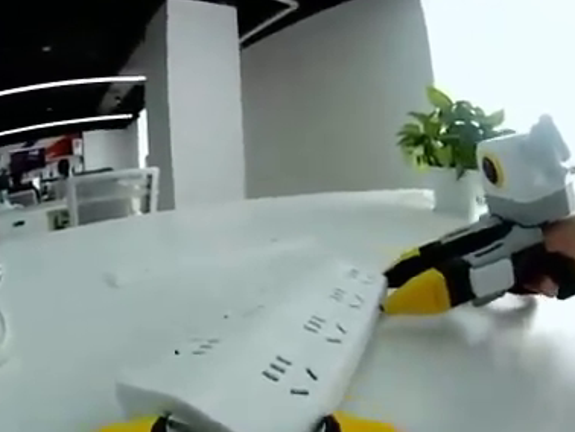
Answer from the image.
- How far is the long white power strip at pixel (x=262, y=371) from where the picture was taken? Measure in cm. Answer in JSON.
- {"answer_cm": 11.8}
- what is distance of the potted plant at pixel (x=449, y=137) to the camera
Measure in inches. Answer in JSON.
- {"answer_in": 31.3}
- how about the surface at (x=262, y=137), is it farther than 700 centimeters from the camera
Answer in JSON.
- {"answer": false}
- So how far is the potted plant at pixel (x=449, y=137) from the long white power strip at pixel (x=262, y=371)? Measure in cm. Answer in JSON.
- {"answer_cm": 86.7}
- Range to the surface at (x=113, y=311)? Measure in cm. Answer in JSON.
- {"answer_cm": 23.9}
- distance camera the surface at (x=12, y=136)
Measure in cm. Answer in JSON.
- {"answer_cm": 397.5}
